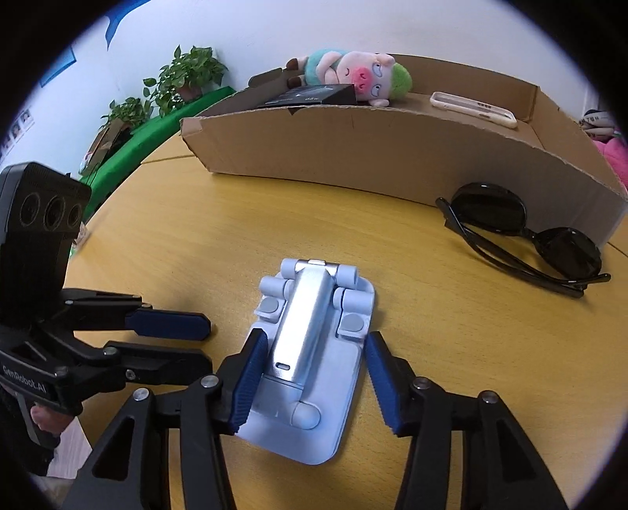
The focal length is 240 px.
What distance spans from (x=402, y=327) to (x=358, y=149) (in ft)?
0.40

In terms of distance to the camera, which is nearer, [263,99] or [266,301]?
[266,301]

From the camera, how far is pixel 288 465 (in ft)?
0.31

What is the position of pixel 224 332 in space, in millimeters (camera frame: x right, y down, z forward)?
(-61, 40, 148)

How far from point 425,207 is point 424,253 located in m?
0.04

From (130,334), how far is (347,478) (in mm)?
202

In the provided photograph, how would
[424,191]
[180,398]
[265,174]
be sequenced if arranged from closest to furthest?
[180,398] < [424,191] < [265,174]

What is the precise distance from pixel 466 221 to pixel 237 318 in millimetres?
178

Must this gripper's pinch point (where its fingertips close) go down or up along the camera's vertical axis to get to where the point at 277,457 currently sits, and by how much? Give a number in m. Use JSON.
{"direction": "down", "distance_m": 0.061}

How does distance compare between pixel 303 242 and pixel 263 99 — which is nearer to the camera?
pixel 303 242

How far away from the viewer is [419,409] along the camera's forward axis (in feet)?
0.21

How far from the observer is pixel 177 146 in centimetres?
41.9

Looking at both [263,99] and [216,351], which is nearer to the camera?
[216,351]

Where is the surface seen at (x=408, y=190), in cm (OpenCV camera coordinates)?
(6.9, -6.1, 16.4)

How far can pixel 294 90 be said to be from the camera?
279 mm

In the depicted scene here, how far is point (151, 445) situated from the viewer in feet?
0.14

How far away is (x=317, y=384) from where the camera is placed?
0.352 feet

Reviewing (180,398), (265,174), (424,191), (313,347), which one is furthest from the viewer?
(265,174)

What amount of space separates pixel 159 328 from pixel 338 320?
113mm

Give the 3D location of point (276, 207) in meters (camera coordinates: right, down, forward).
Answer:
(-0.036, -0.057, 0.205)

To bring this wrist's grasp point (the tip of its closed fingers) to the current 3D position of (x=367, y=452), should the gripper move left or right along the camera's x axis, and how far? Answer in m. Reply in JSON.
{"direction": "right", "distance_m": 0.024}

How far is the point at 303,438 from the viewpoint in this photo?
0.307ft

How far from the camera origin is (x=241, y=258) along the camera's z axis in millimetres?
181

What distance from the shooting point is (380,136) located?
132mm

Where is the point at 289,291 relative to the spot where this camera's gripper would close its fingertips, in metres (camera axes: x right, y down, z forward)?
(-0.016, -0.025, 0.005)

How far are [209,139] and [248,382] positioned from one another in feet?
0.75

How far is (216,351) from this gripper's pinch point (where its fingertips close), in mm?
69
